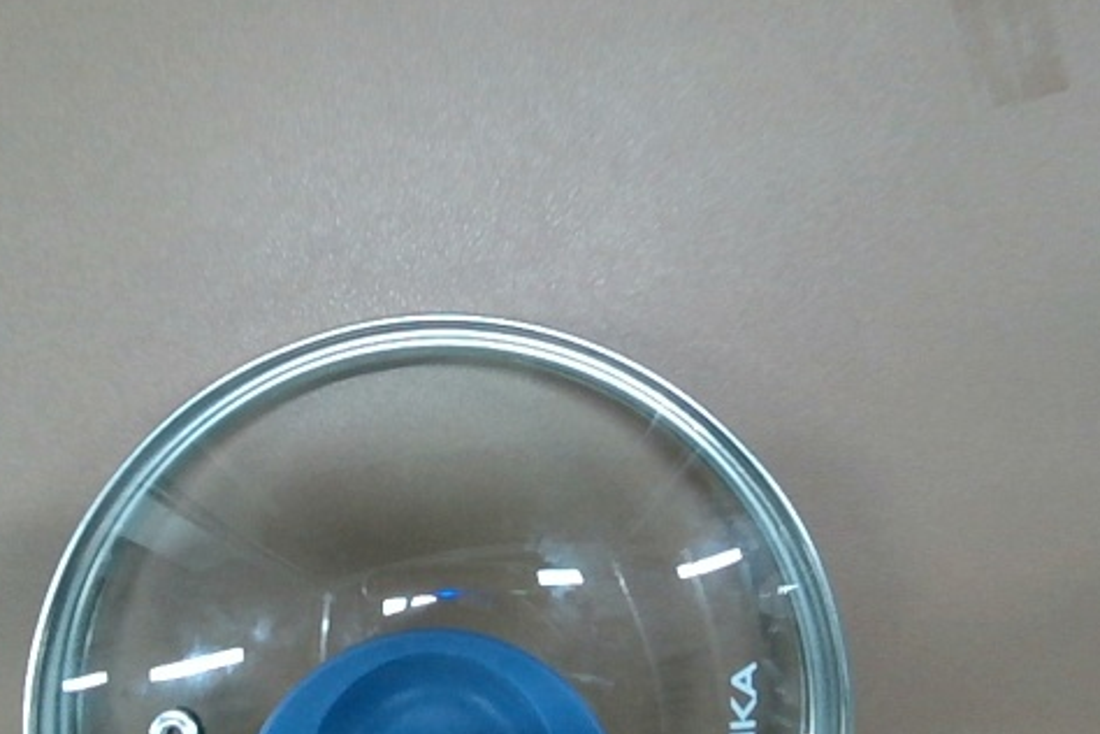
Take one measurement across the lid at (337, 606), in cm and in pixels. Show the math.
Physical size ≈ 16.4 cm
Edge pixels: (49, 595), (839, 627)
Size in the image = √((839 − 49)² + (627 − 595)²) = 791 px
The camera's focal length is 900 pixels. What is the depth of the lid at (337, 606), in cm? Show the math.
Depth = focal length × physical size ÷ size in the image = 900 × 16.4 ÷ 791 = 18.7 cm
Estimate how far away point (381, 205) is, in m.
0.201
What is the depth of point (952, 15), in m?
0.205
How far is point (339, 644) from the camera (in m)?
0.193
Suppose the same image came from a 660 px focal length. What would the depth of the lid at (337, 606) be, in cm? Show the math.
Depth = focal length × physical size ÷ size in the image = 660 × 16.4 ÷ 791 = 13.7 cm
